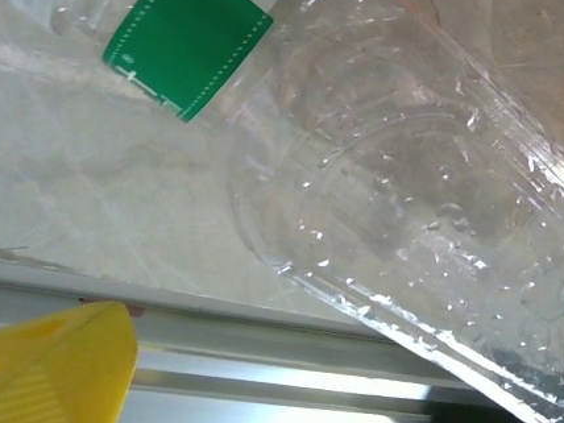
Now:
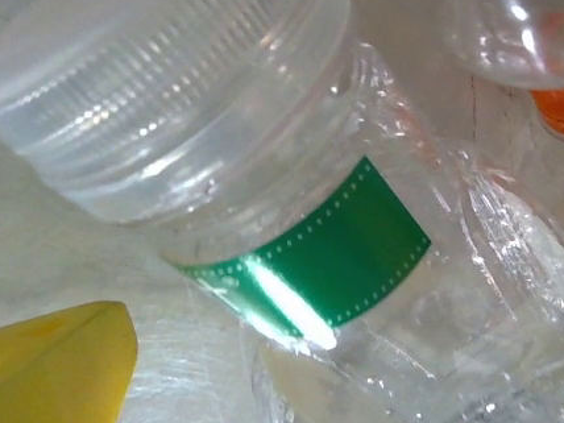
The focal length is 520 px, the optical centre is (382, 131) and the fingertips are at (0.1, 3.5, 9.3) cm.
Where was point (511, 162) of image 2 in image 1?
[486, 31]
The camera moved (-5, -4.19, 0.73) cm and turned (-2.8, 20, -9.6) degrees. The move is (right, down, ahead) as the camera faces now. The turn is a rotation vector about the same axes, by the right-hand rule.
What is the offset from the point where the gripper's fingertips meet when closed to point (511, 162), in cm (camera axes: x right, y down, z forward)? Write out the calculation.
In image 1: (486, 31)
Lens distortion: small
Corrected for the turn = (486, 31) rotated by (2.8, -20, 9.6) degrees = (321, 9)
Parallax in x = 321 - 511 = -190 px
Pixels from centre = 321 - 382 = -61 px
Depth = (focal length × move right - pixels from centre × move ahead) / parallax = (520 × (-5) - (-61) × 0.73) / (-190) = (-2600 - (-44.53)) / (-190) = -2555.47 / (-190) = 13.4 cm
Right of the camera = (x - centre x) × depth / focal length = (511 - 382) × 13.4 / 520 = 3.3 cm
Down from the camera = (y - centre y) × depth / focal length = (162 - 131) × 13.4 / 520 = 0.8 cm
Offset = (right, down, depth) - fingertips = (3.3, 0.8, 13.4) - (0.1, 3.5, 9.3) = (3.2, -2.7, 4.1) cm
Would closing now pinch that exact spot? no
